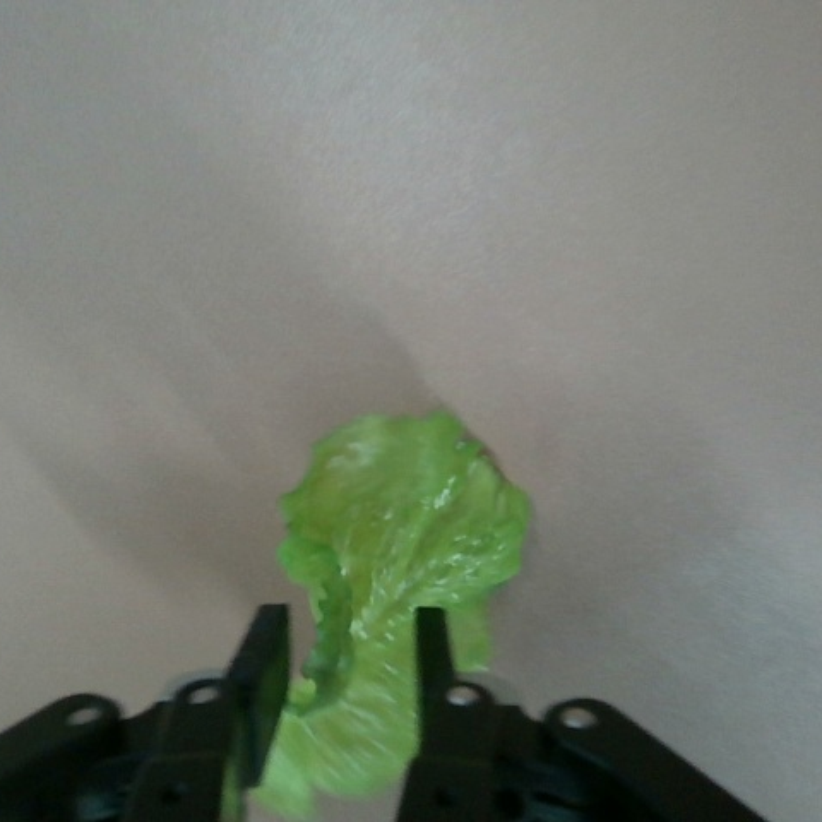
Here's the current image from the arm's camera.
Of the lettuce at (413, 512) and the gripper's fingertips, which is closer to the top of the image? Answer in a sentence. The lettuce at (413, 512) is closer to the top edge than the gripper's fingertips.
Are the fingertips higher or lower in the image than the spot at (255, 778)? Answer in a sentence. In the image, the fingertips appear higher than the spot at (255, 778).
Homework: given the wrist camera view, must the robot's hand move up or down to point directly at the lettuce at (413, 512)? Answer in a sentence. For pointing at the lettuce at (413, 512), the required shift in the wrist image is up.
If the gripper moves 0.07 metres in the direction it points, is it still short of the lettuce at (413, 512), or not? No
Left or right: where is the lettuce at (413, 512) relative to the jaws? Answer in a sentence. Relative to the gripper, the lettuce at (413, 512) is on the right.
